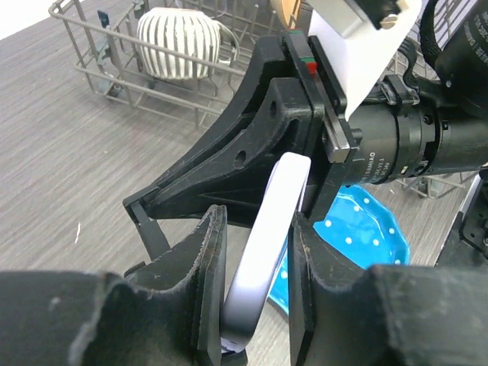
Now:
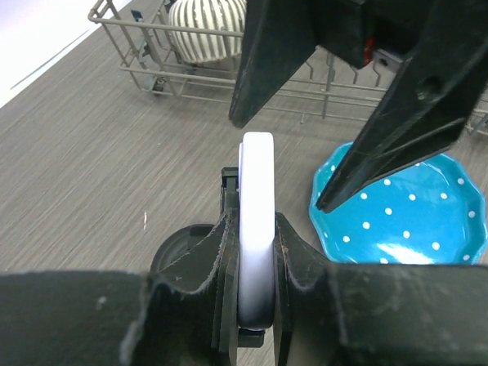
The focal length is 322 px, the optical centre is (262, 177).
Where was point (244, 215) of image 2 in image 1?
moved
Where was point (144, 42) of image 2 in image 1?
[106, 44]
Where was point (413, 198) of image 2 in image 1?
[349, 241]
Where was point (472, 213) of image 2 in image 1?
[398, 261]
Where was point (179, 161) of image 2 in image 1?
[125, 173]
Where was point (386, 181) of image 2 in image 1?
[327, 223]
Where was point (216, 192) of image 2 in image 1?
hidden
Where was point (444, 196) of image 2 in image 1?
[376, 243]
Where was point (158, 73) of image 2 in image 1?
[116, 80]
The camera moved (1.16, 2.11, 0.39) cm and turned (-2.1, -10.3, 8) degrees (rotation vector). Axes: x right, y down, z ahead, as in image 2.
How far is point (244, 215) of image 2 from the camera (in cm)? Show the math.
Match in image 1: it moved, so can't triangulate
Estimated depth ≈ 10.9 cm
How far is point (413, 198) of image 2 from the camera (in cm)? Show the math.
Match in image 1: (349, 241)
Lens distortion: small
Without the rotation = (349, 241) rotated by (2.1, 10.3, -8) degrees = (422, 215)
Parallax in y = 215 − 198 = 17 px
Pixels from centre = 215 − 177 = 38 px
Depth = (focal length × move down − pixels from centre × move ahead) ÷ parallax = (322 × 2.11 − 38 × 0.39) ÷ 17 = (679.42 − 14.82) ÷ 17 = 664.6 ÷ 17 = 39.1 cm
